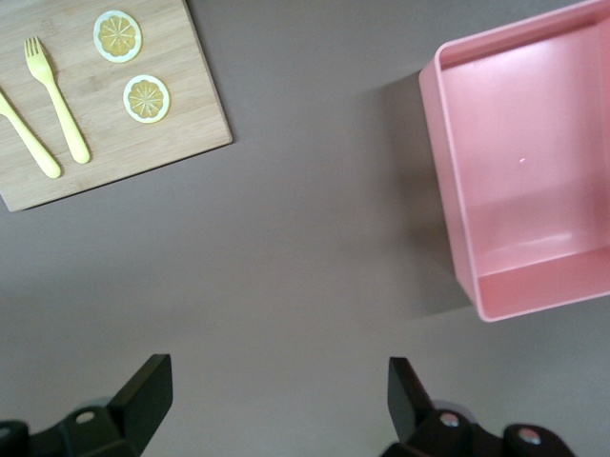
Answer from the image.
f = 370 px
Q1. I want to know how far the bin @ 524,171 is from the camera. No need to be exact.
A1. 49 cm.

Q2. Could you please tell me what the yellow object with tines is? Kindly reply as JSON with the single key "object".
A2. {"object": "fork"}

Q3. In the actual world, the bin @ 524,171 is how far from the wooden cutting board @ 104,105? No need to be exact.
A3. 56 cm.

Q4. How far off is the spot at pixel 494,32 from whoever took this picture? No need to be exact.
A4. 36 cm.

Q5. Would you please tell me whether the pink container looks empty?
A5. Yes, it looks empty.

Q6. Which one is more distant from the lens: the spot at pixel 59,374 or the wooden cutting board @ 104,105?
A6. The spot at pixel 59,374.

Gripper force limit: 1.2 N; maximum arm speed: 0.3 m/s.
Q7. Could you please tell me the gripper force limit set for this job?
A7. The gripper force limit is 1.2 N.

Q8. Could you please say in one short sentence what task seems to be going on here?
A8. The robot seems to be moving items between the wooden board and the pink bin.

